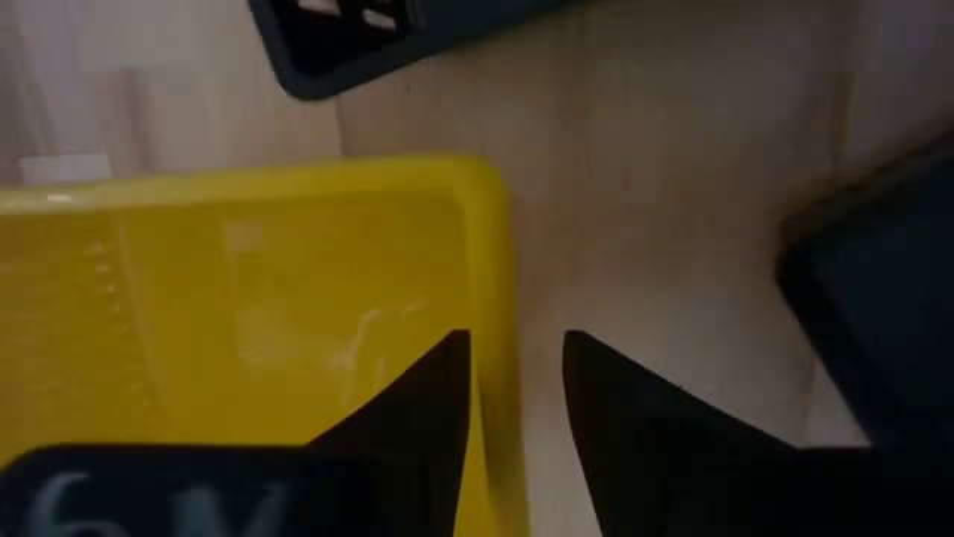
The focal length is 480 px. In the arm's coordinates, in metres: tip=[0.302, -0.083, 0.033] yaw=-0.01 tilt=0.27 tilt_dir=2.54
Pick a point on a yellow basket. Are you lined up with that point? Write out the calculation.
Yellow basket: pixel (230, 297)
Going straight down, the gripper lands at: (525, 357)
Error right in the image: about -0.106 m
Error up in the image: about 0.000 m
Image right, in the arm's axes = (cos(yaw), sin(yaw)) = (cos(-0.01), sin(-0.01)) = (1.000, -0.010)
Image up, in the arm's axes = (-sin(yaw), cos(yaw)) = (0.010, 1.000)
Move = error right * image right + error up * image up = -0.106 * (1.000, -0.010) + 0.000 * (0.010, 1.000) = (-0.106, 0.001) m
Target = tip + move = (0.302, -0.083) + (-0.106, 0.001) = (0.196, -0.082) m
Distance to move = sqrt((-0.106)^2 + 0.001^2) = 0.106 m
Lined up (within 0.02 m)? 0.106 >= 0.02, so no
